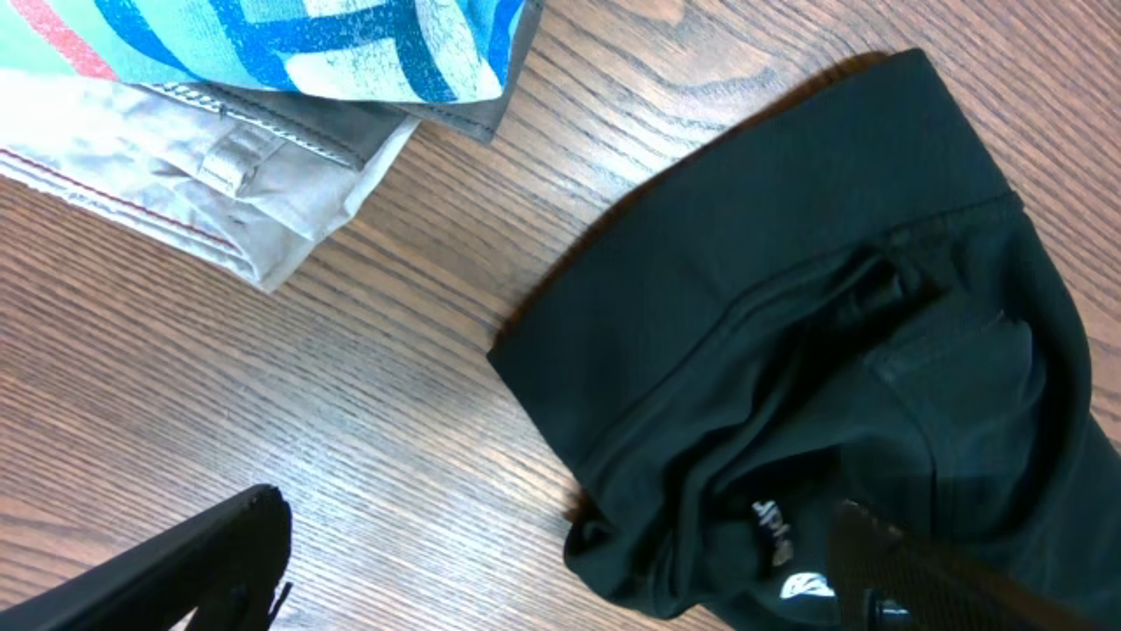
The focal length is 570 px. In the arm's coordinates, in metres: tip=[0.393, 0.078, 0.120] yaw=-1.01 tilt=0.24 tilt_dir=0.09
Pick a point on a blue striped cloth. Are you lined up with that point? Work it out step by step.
Blue striped cloth: pixel (410, 51)
Where the gripper would land: (525, 332)
Error right in the picture ≈ -0.026 m
Error up in the picture ≈ 0.080 m
Picture right, in the arm's axes = (cos(yaw), sin(yaw)) = (cos(-1.01), sin(-1.01)) = (0.532, -0.847)
Picture up, in the arm's axes = (-sin(yaw), cos(yaw)) = (0.847, 0.532)
Move = error right · picture right + error up · picture up = -0.026 · (0.532, -0.847) + 0.080 · (0.847, 0.532) = (0.054, 0.065) m
Goal = tip + move = (0.393, 0.078) + (0.054, 0.065) = (0.447, 0.143) m
Length of the move = √(0.054² + 0.065²) = 0.085 m
Lined up (within 0.02 m)? 0.085 ≥ 0.02, so no
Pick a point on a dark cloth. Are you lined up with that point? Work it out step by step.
Dark cloth: pixel (799, 347)
Where the gripper would land: (525, 332)
Error right in the picture ≈ 0.103 m
Error up in the picture ≈ -0.006 m
Picture right, in the arm's axes = (cos(yaw), sin(yaw)) = (cos(-1.01), sin(-1.01)) = (0.532, -0.847)
Picture up, in the arm's axes = (-sin(yaw), cos(yaw)) = (0.847, 0.532)
Move = error right · picture right + error up · picture up = 0.103 · (0.532, -0.847) + (-0.006) · (0.847, 0.532) = (0.050, -0.090) m
Goal = tip + move = (0.393, 0.078) + (0.050, -0.090) = (0.443, -0.012) m
Length of the move = √(0.050² + (-0.090)²) = 0.103 m
Lined up (within 0.02 m)? 0.103 ≥ 0.02, so no
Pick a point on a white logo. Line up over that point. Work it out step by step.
White logo: pixel (808, 584)
Where the gripper would land: (525, 332)
Error right in the picture ≈ 0.098 m
Error up in the picture ≈ -0.084 m
Picture right, in the arm's axes = (cos(yaw), sin(yaw)) = (cos(-1.01), sin(-1.01)) = (0.532, -0.847)
Picture up, in the arm's axes = (-sin(yaw), cos(yaw)) = (0.847, 0.532)
Move = error right · picture right + error up · picture up = 0.098 · (0.532, -0.847) + (-0.084) · (0.847, 0.532) = (-0.019, -0.128) m
Goal = tip + move = (0.393, 0.078) + (-0.019, -0.128) = (0.374, -0.050) m
Length of the move = √((-0.019)² + (-0.128)²) = 0.129 m
Lined up to begin with (within 0.02 m)? 0.129 ≥ 0.02, so no
